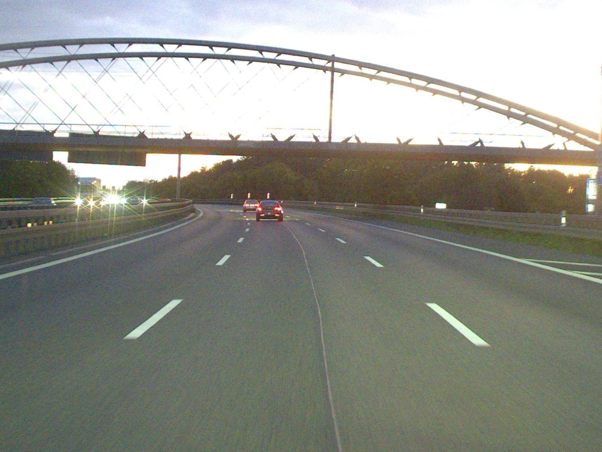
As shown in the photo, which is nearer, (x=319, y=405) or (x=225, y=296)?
(x=319, y=405)

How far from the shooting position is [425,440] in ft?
30.5

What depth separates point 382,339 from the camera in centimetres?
1586

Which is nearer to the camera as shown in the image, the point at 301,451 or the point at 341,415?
the point at 301,451

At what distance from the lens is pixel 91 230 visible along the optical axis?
49.3 m

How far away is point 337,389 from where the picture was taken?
38.1 feet

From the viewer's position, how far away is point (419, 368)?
509 inches

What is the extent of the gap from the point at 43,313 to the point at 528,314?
21.0 feet

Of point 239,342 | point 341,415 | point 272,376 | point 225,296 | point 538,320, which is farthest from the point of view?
point 225,296

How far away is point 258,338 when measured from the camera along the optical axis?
1579 cm

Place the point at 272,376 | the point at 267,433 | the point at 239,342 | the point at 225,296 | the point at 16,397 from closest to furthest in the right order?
1. the point at 267,433
2. the point at 16,397
3. the point at 272,376
4. the point at 239,342
5. the point at 225,296

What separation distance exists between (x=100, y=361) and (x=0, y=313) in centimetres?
541

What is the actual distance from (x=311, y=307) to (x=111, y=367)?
7379mm

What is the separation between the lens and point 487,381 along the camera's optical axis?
12.1m

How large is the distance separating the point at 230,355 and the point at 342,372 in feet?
6.08

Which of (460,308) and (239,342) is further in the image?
(460,308)

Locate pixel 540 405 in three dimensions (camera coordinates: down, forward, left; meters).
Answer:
(1.34, 10.73, -1.80)

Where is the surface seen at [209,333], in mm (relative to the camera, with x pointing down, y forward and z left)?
(1215, 16376, 1049)

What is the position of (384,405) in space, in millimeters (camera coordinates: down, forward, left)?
(1322, 10653, -627)

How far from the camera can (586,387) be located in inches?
459

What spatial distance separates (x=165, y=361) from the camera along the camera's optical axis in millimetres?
13593

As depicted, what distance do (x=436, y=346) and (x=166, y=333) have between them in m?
3.24

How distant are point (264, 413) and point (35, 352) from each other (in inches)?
180
